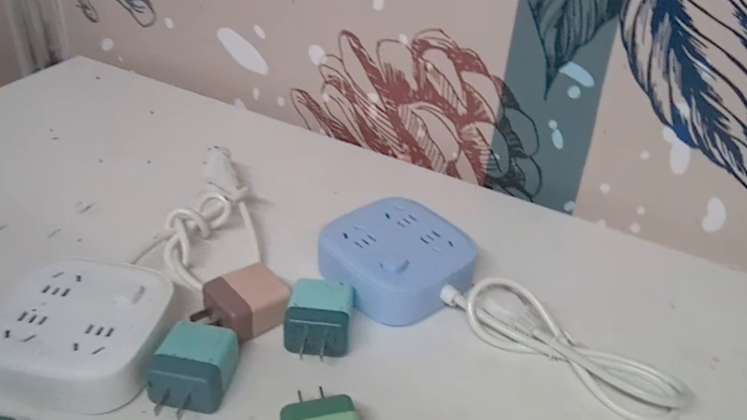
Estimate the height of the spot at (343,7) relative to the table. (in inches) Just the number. 4
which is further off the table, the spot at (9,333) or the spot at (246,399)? spot at (9,333)
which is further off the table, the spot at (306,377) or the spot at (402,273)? spot at (402,273)
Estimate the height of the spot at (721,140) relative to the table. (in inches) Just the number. 3
